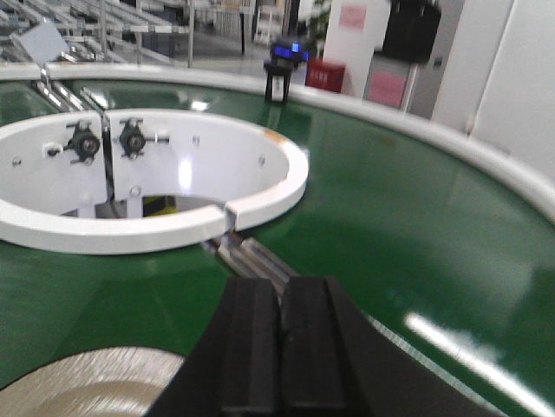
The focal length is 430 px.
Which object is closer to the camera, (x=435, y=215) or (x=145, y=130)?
(x=435, y=215)

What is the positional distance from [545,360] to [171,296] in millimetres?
451

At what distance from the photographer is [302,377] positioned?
0.082m

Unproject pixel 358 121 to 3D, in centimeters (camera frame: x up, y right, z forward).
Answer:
(23.4, 26.2, 135.8)

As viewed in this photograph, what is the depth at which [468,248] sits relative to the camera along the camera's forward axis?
72.0 centimetres

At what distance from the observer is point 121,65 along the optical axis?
4.967 feet

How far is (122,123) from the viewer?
3.368 ft

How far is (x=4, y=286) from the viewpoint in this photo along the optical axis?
0.510 metres

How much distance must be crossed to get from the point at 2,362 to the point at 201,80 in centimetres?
127.5

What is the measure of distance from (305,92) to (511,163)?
72.7 centimetres

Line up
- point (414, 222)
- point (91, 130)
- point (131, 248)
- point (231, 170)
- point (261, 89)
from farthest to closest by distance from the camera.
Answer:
point (261, 89) > point (231, 170) > point (91, 130) > point (414, 222) > point (131, 248)

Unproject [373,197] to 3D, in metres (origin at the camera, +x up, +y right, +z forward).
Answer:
(-0.006, 0.196, 0.861)

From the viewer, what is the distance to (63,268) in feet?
1.801

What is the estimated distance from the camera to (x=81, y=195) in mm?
1028

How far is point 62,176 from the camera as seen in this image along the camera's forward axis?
3.181 feet

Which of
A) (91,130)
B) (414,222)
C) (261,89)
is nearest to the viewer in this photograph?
(414,222)

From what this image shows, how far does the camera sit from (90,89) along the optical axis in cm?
132.5

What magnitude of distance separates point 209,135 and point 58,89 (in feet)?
1.747

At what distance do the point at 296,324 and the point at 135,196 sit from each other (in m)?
1.093

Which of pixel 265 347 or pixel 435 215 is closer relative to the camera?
pixel 265 347

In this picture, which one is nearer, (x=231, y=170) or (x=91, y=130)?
(x=91, y=130)

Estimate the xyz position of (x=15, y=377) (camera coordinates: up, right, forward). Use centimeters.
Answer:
(-17.2, -24.6, 40.4)

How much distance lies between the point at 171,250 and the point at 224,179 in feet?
1.676
